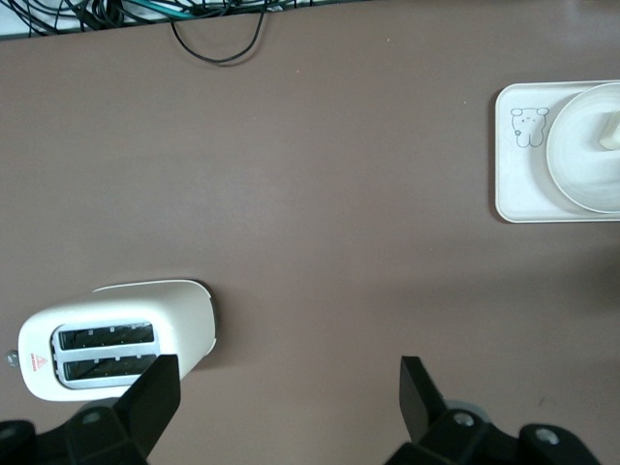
Q: For this image, determine the depth of the surface at 302,403. Tell me briefly.
A: The surface at 302,403 is at a depth of 25.4 inches.
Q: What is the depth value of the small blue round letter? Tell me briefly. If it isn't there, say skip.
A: skip
Q: How far away does the surface at 362,169 sit from the point where this was shot? Answer in a sentence.
A: The image puts the surface at 362,169 at a depth of 24.5 inches.
